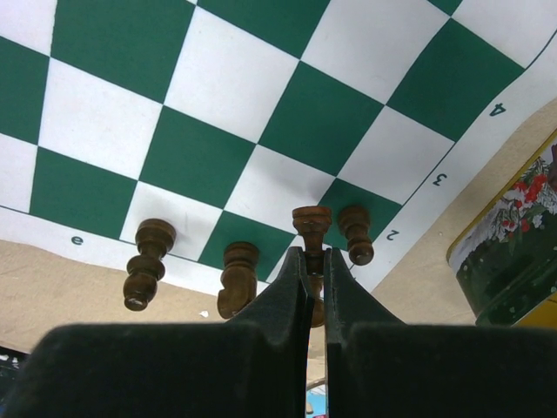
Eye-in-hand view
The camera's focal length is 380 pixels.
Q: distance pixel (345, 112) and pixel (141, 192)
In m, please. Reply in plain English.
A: About 0.092 meters, straight-line.
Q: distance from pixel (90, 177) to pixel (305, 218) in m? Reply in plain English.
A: approx 0.090 meters
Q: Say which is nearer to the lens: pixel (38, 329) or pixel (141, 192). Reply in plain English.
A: Pixel (141, 192), by the look of it.
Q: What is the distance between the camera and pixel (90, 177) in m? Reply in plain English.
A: 0.163 meters from the camera.
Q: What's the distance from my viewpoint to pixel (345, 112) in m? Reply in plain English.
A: I'd estimate 0.145 meters.
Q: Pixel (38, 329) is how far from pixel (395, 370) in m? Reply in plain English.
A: That's roughly 0.253 meters.
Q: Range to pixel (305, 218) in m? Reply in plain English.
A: Depth: 0.150 meters.
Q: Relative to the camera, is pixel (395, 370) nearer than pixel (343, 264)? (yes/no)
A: yes
